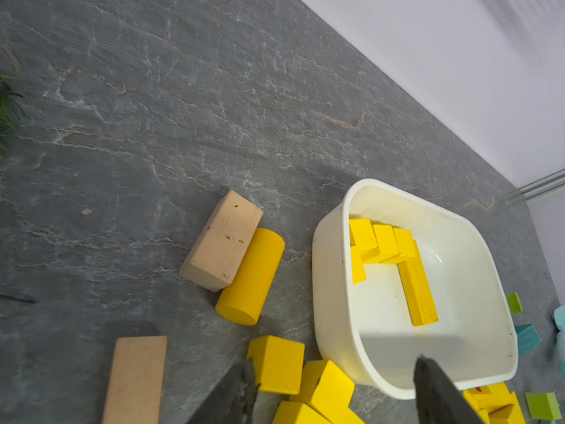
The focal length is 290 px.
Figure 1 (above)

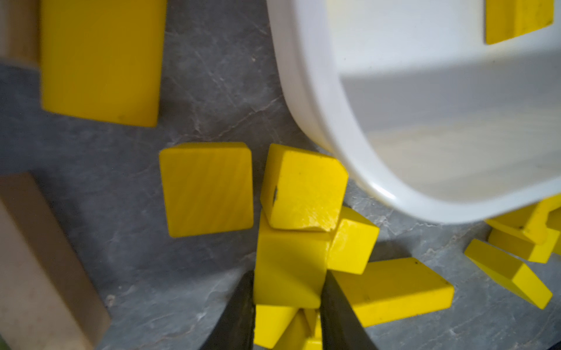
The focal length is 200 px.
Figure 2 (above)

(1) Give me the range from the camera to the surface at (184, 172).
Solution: around 0.067 m
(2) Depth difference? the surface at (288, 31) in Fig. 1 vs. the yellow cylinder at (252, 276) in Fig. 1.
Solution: around 0.182 m
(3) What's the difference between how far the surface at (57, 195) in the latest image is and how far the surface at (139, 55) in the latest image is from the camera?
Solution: around 0.021 m
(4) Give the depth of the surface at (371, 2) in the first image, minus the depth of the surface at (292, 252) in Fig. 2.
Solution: 0.367 m
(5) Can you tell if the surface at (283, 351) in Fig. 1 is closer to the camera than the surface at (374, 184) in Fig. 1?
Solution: yes
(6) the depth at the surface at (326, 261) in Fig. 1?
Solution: around 0.241 m
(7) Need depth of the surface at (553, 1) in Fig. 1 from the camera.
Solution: around 0.411 m
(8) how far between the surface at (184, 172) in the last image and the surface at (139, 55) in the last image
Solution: around 0.037 m
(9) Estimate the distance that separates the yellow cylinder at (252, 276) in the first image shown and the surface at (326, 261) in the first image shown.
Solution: around 0.064 m
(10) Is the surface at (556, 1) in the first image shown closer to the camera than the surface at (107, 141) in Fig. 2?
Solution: no
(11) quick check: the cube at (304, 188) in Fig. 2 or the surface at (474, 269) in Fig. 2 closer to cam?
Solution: the cube at (304, 188) in Fig. 2
